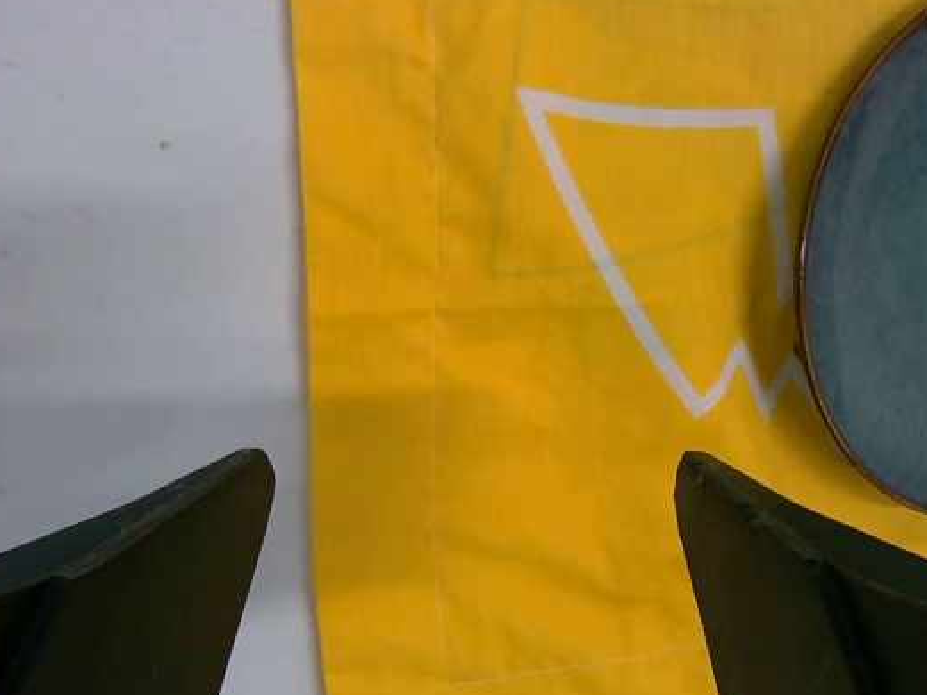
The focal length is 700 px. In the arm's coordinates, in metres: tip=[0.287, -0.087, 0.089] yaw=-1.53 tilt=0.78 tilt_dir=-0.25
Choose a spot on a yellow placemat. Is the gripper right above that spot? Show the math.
Yellow placemat: at (599, 540)
Where the gripper would land: (408, 400)
Error right in the image ≈ 0.072 m
Error up in the image ≈ -0.058 m
Image right, in the arm's axes = (cos(yaw), sin(yaw)) = (cos(-1.53), sin(-1.53)) = (0.041, -0.999)
Image up, in the arm's axes = (-sin(yaw), cos(yaw)) = (0.999, 0.041)
Move = error right * image right + error up * image up = 0.072 * (0.041, -0.999) + (-0.058) * (0.999, 0.041) = (-0.055, -0.074) m
Goal = tip + move = (0.287, -0.087) + (-0.055, -0.074) = (0.232, -0.161) m
Distance to move = sqrt((-0.055)^2 + (-0.074)^2) = 0.092 m
Lined up (within 0.02 m)? 0.092 >= 0.02, so no
